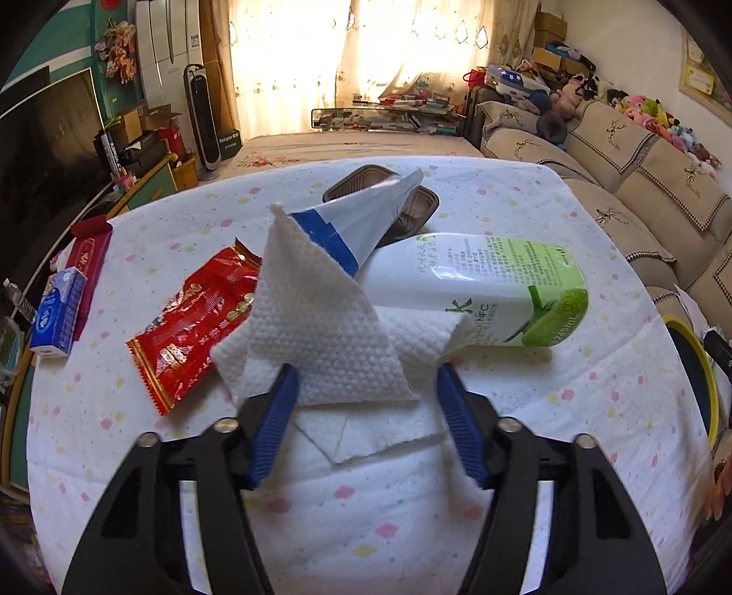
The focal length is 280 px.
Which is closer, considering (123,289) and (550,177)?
(123,289)

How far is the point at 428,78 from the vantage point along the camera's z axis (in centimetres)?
189.9

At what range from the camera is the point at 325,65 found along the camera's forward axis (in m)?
1.782

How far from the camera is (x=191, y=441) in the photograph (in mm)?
68

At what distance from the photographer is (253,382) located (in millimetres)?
112

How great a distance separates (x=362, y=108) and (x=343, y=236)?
2415mm

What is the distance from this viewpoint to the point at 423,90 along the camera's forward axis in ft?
6.474

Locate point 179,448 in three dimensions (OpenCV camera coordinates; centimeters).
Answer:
(-5.6, 4.5, 6.4)

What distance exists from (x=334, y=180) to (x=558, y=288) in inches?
7.74

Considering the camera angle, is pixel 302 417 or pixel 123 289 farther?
pixel 123 289

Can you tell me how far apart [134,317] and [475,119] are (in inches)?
94.86

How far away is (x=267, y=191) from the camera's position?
22.0 cm

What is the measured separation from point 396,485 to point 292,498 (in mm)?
47

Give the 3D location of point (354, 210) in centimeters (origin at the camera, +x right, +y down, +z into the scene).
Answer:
(-0.4, -4.3, 12.8)

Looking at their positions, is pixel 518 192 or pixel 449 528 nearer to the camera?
pixel 449 528

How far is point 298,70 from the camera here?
1.771 meters

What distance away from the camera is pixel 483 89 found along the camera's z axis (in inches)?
62.43
